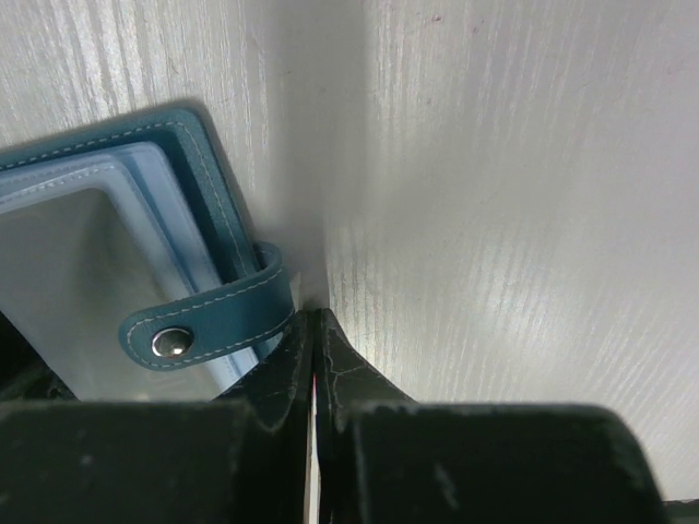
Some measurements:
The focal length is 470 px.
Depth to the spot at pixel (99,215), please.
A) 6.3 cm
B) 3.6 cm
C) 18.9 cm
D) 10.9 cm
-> D
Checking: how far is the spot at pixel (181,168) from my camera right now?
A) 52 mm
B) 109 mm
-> B
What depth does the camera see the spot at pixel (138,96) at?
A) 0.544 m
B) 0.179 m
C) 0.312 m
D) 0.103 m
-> D
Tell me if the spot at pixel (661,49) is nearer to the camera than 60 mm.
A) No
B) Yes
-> A
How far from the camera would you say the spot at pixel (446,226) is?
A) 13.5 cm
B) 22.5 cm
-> A
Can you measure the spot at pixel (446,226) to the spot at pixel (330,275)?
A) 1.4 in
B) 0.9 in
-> A
